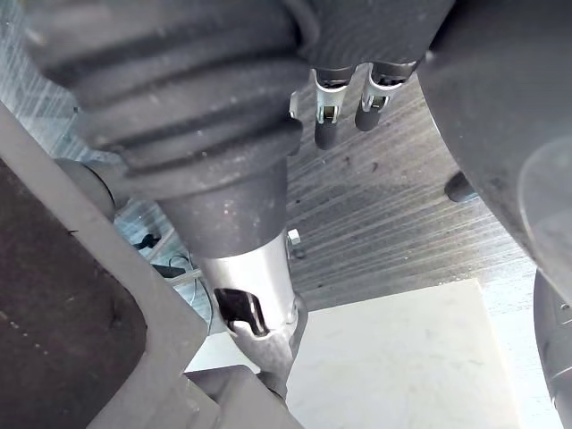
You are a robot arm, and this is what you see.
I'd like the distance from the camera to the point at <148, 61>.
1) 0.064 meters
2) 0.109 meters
1) 0.064 meters
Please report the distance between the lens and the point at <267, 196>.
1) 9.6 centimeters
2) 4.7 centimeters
1) 9.6 centimeters
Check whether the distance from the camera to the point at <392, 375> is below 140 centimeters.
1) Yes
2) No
1) Yes
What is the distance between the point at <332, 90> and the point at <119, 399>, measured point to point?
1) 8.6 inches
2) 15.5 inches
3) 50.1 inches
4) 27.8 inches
1) 8.6 inches
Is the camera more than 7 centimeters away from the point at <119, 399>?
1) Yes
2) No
1) Yes
